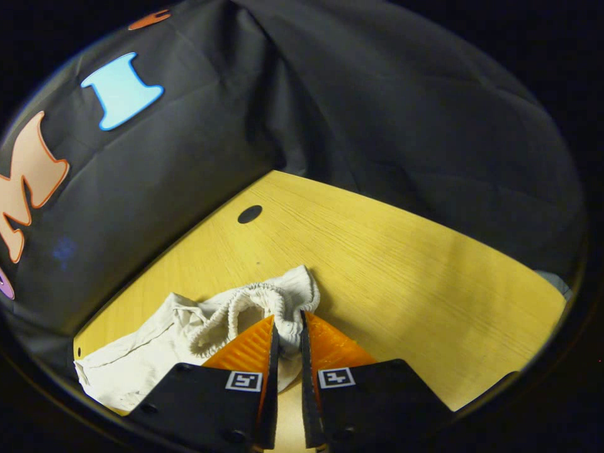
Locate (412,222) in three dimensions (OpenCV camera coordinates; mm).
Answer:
(147, -7, 238)

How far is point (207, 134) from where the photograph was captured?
0.339 m

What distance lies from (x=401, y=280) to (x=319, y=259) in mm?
101

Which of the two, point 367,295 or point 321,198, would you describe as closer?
point 367,295

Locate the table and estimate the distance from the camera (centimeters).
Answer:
(417, 277), 17.8 centimeters

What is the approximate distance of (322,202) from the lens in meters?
0.334

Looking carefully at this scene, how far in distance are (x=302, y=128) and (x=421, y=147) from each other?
0.987 ft

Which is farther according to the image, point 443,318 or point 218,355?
point 443,318

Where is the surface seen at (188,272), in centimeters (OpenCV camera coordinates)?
(-18.9, 8.8, 29.0)

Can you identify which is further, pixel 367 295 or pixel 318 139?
pixel 318 139

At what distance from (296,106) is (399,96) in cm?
25.8

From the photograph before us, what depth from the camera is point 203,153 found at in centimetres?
35.1

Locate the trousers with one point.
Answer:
(134, 365)

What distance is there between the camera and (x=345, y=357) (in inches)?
2.94

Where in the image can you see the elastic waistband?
[253, 305]

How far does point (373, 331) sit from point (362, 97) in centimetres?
49.6

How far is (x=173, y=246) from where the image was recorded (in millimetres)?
379

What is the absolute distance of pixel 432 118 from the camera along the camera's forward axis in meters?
0.294

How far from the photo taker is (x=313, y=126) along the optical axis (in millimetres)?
475

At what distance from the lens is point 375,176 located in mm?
519
